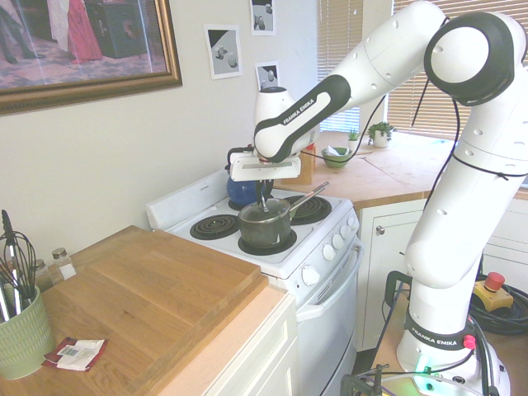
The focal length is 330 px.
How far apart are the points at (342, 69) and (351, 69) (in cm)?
1.7
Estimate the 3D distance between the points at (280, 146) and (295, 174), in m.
0.249
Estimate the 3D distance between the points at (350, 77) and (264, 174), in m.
0.389
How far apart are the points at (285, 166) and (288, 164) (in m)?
0.008
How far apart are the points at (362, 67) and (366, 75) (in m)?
0.016
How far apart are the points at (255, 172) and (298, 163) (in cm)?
12.2
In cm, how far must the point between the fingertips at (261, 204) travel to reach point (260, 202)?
2.0
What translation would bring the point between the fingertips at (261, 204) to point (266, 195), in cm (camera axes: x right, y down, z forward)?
1.2, -2.5, -2.9
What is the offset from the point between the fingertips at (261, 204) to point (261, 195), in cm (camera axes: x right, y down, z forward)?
-0.2, -2.5, -3.3
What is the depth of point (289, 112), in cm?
67.1
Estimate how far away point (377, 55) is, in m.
0.569
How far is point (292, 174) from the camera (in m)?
0.945
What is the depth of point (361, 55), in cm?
59.1
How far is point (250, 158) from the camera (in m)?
0.887
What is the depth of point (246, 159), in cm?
88.5
